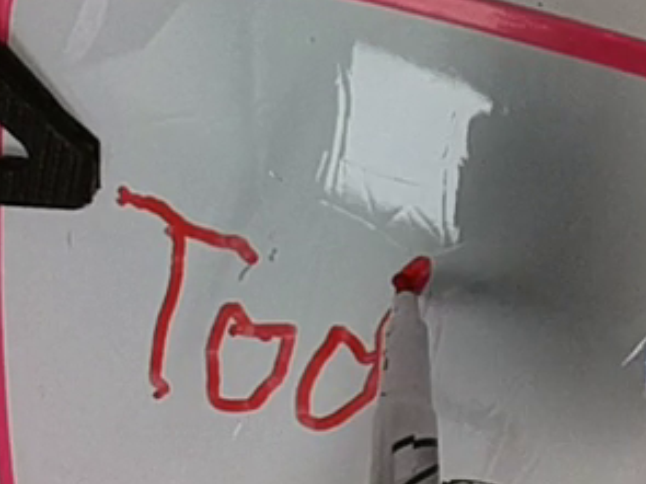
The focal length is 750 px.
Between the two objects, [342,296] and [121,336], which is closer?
[342,296]

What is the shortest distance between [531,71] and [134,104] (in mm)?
82

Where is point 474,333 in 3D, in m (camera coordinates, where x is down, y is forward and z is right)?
(0.018, 0.146, 0.029)

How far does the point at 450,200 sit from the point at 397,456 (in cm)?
5.3

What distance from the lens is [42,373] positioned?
193mm

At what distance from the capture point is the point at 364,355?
15.6cm

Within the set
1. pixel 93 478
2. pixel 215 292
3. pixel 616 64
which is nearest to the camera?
pixel 616 64

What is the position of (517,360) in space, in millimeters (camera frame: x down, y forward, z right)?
(24, 145, 38)

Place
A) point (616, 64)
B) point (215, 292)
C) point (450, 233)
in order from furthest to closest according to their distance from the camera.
point (215, 292) > point (450, 233) > point (616, 64)

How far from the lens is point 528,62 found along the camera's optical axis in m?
0.123

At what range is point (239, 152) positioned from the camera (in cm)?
14.9

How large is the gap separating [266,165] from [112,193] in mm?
39

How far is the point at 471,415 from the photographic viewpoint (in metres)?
0.153

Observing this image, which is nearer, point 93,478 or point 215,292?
point 215,292

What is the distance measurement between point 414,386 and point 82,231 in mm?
92

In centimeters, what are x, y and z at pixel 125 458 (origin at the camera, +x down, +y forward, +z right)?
(5.9, 19.4, -5.3)

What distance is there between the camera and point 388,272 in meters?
0.147

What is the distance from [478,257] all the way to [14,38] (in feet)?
0.370

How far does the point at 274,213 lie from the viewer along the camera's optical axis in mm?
151

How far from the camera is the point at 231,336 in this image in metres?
0.166

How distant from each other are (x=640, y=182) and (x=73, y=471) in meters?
0.169

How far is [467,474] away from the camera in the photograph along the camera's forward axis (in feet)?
0.520
